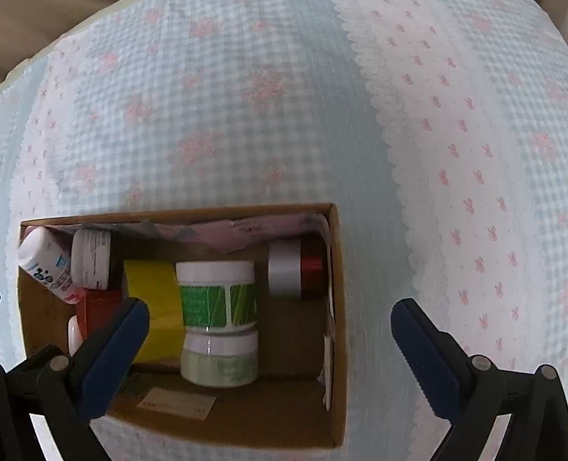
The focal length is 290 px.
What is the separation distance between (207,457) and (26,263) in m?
0.275

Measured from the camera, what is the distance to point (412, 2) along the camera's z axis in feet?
0.883

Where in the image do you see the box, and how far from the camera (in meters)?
[337,320], 0.154 meters

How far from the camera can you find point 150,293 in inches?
7.74

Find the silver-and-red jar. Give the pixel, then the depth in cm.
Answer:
[295,270], 21.5 cm

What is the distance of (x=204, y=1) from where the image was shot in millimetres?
308

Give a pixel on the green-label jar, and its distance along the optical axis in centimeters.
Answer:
[217,293], 20.0 centimeters

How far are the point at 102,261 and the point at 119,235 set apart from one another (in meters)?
0.032

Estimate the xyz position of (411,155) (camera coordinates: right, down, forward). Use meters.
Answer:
(0.124, -0.071, 0.251)

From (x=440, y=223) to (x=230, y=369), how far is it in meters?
0.222

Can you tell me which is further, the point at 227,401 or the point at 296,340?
the point at 296,340

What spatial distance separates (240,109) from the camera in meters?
0.278

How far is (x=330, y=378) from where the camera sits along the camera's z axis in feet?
0.522

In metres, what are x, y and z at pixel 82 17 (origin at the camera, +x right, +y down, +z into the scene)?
(-0.454, -0.486, 0.388)

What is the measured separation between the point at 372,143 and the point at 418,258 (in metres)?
0.116

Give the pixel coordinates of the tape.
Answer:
(153, 306)

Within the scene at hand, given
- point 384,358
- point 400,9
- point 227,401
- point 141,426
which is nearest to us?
point 141,426

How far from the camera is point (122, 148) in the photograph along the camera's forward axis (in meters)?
0.293

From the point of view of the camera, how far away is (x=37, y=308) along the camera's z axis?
21.5 cm

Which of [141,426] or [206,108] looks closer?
[141,426]

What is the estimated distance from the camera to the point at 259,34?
28.7 centimetres
